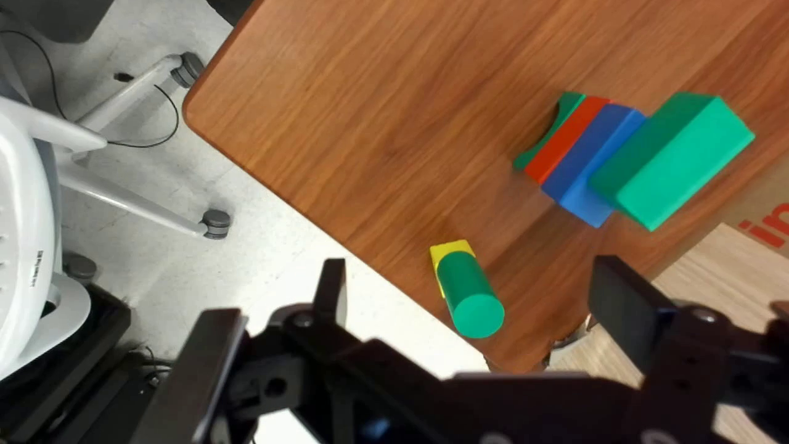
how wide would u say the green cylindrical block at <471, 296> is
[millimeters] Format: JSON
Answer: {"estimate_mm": 27}
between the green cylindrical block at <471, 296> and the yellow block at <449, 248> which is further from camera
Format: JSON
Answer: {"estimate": "yellow block"}
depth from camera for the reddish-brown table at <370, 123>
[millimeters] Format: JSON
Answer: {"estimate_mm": 303}
